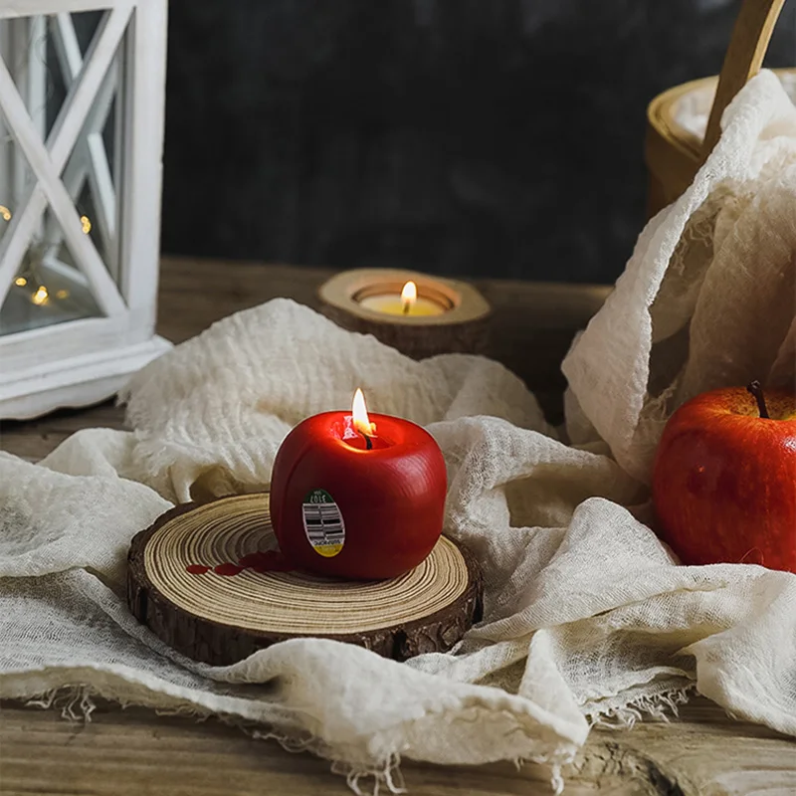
Work out how long the wooden tree slice coaster at pixel <286, 595> is. (Unit: millimeters)
Answer: 145mm
Set the gripper width for the apple-shaped wax candle at pixel <358, 494>: how wide is it, in millimeters?
Answer: 73mm
The apple-shaped wax candle at pixel <358, 494> is how far from the camera, in millimeters?
Answer: 818mm
How far is the wooden tree slice coaster at pixel <286, 595> from me, looking through this camera, in millimeters?
Answer: 823mm
Work out how far the wooden tree slice coaster at pixel <286, 595> is from the apple-shaped wax candle at pixel <358, 494>. (Unit: millimeters)
Answer: 52mm
